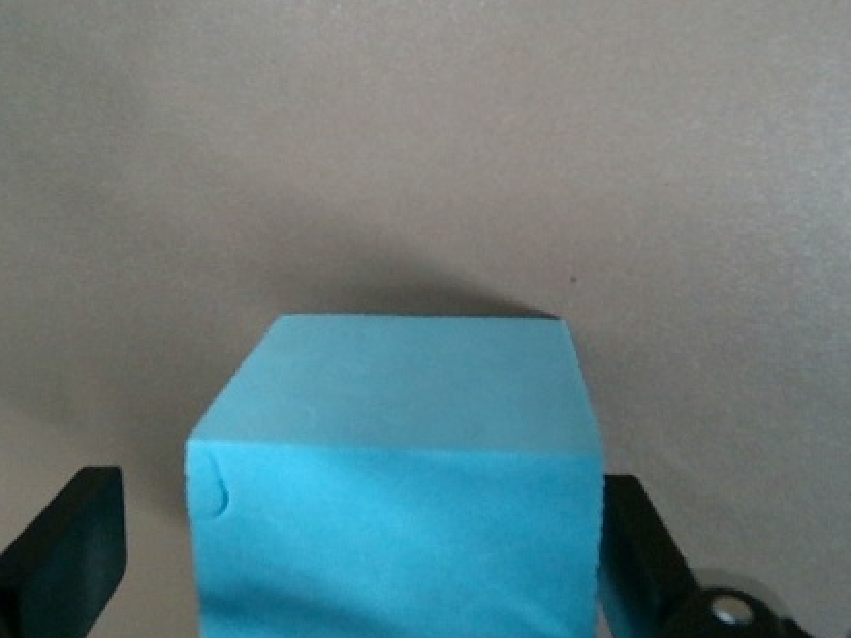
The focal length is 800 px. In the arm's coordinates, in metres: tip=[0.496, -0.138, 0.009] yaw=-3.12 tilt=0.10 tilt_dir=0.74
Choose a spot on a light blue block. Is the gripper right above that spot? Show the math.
Light blue block: pixel (393, 471)
Going straight down, the gripper lands at: (361, 513)
Gap right in the image ≈ 0.012 m
Gap up in the image ≈ 0.032 m
Image right, in the arm's axes = (cos(yaw), sin(yaw)) = (cos(-3.12), sin(-3.12)) = (-1.000, -0.022)
Image up, in the arm's axes = (-sin(yaw), cos(yaw)) = (0.022, -1.000)
Move = gap right × image right + gap up × image up = 0.012 × (-1.000, -0.022) + 0.032 × (0.022, -1.000) = (-0.011, -0.032) m
Target = tip + move = (0.496, -0.138) + (-0.011, -0.032) = (0.485, -0.170) m
Length of the move = √((-0.011)² + (-0.032)²) = 0.034 m
Lined up (within 0.02 m)? 0.034 ≥ 0.02, so no
